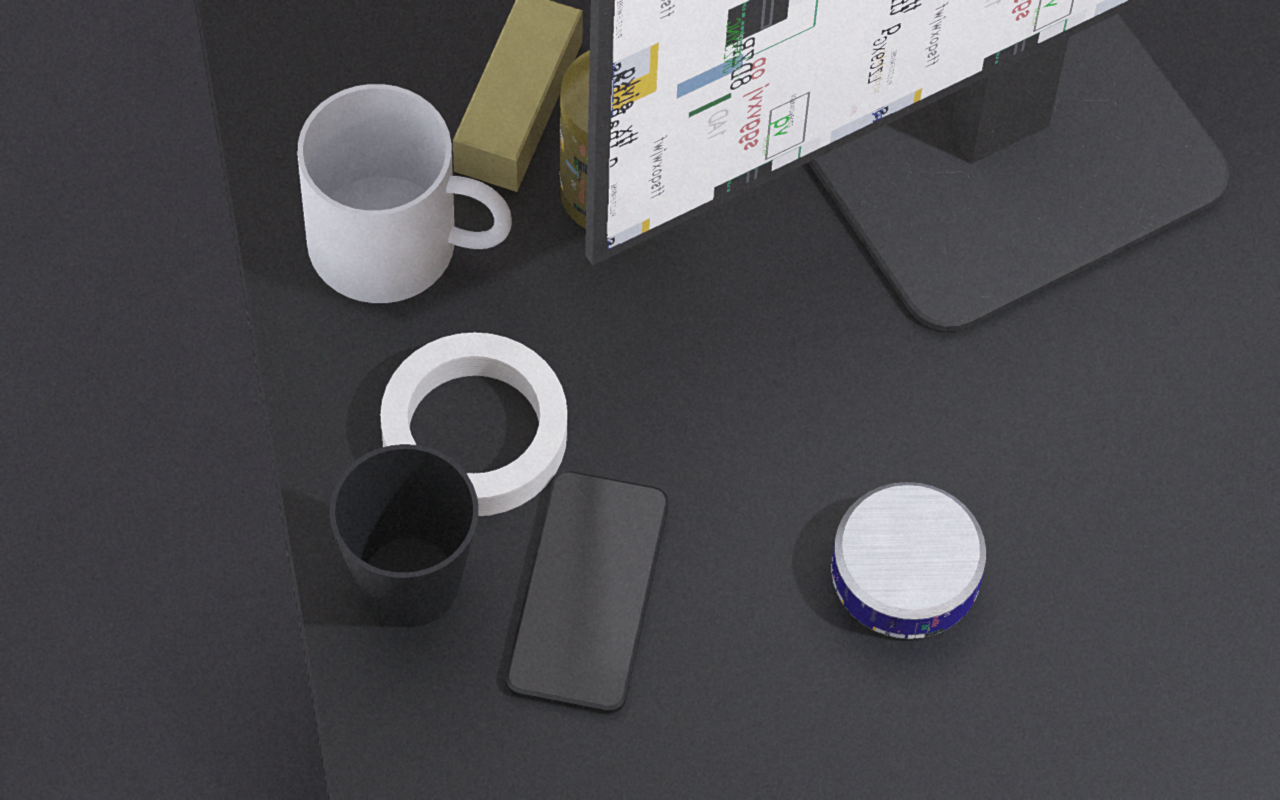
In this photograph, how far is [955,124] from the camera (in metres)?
2.272

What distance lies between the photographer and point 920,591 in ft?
6.944

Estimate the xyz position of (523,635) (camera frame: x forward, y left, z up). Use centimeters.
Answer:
(212.8, 6.5, -13.2)

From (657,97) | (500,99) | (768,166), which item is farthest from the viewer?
(500,99)

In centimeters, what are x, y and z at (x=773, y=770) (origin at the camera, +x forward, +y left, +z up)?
(210.2, -7.4, -20.5)

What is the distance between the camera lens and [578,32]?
2299 millimetres

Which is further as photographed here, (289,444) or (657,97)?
(289,444)

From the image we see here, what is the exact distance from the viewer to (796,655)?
2135mm

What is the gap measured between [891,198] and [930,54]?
0.570 ft

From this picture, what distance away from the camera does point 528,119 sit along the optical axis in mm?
2251

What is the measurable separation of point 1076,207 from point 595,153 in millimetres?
389

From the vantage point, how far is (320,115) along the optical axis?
7.153 feet

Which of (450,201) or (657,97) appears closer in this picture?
(657,97)

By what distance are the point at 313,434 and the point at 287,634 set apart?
2.388 feet

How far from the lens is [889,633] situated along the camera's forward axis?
84.02 inches

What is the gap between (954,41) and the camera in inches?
83.01

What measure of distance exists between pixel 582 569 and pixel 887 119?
0.307m
